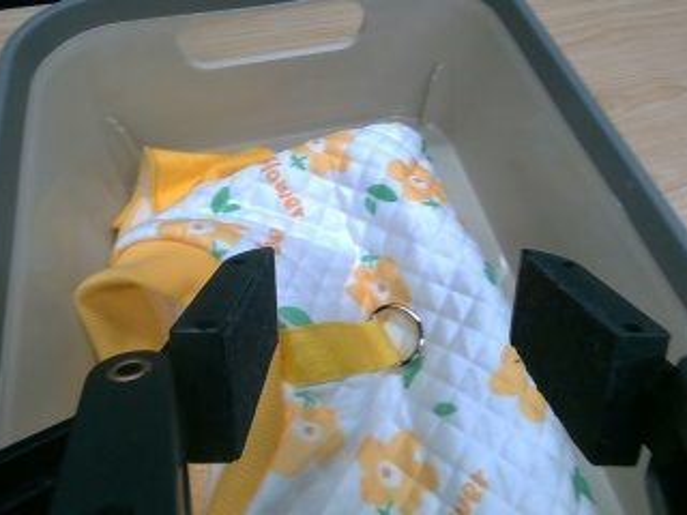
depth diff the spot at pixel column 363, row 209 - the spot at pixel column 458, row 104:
-0.043 m
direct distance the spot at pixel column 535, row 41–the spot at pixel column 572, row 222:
0.070 m
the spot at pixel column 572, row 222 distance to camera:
0.173 m
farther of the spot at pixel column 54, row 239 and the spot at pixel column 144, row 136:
the spot at pixel column 144, row 136
